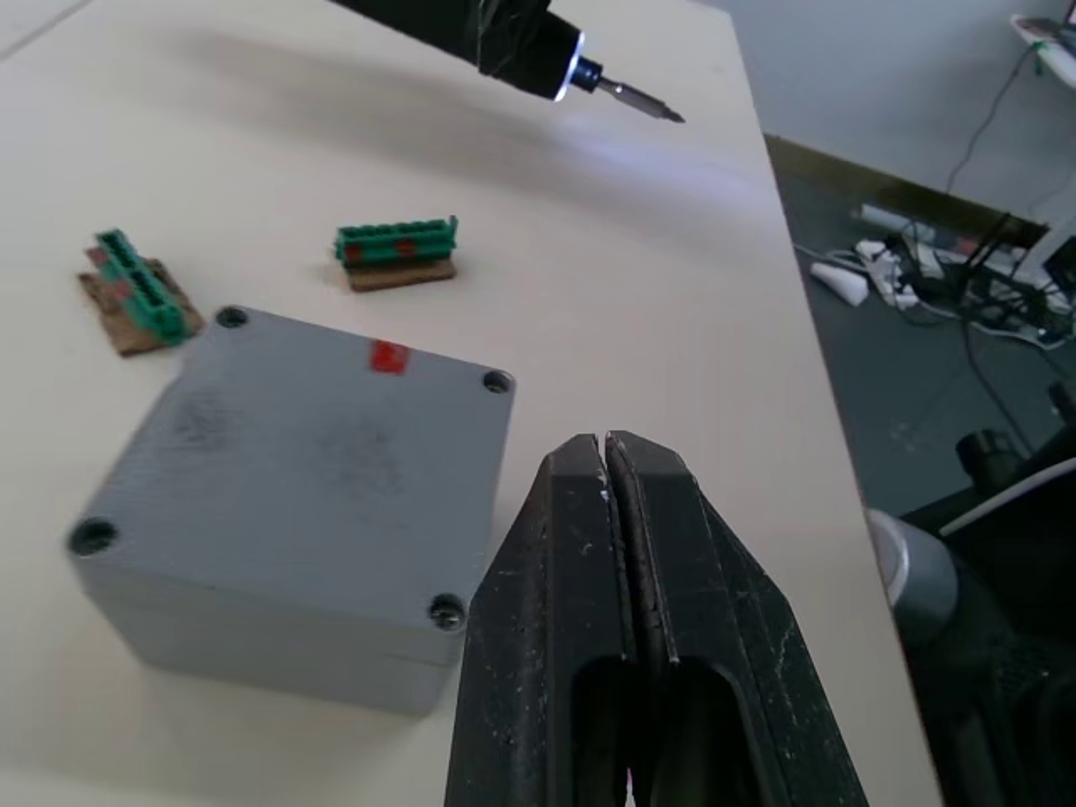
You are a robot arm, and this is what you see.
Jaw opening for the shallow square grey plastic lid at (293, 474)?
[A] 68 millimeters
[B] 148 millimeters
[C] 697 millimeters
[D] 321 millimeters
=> A
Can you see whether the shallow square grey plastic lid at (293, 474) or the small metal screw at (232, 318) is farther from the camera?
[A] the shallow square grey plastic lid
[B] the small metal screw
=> B
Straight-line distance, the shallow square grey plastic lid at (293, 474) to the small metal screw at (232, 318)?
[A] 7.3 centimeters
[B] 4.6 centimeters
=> B
